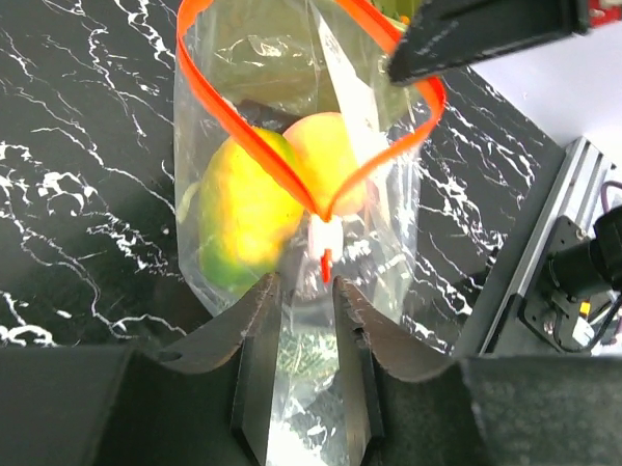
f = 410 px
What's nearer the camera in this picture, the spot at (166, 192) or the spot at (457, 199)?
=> The spot at (166, 192).
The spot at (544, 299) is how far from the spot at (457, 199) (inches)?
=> 6.2 in.
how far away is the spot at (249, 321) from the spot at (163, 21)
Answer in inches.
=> 18.6 in.
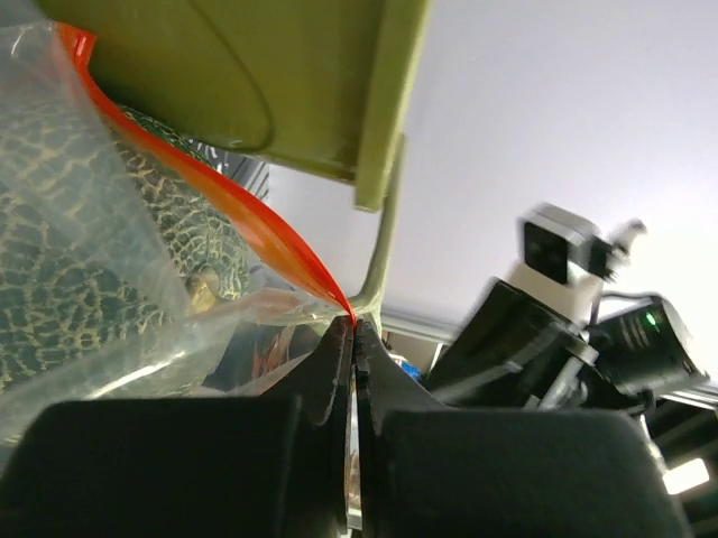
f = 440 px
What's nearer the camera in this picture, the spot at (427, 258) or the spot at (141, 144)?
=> The spot at (141, 144).
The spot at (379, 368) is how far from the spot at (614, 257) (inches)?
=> 8.8 in.
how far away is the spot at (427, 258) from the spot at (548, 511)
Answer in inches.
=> 28.1 in.
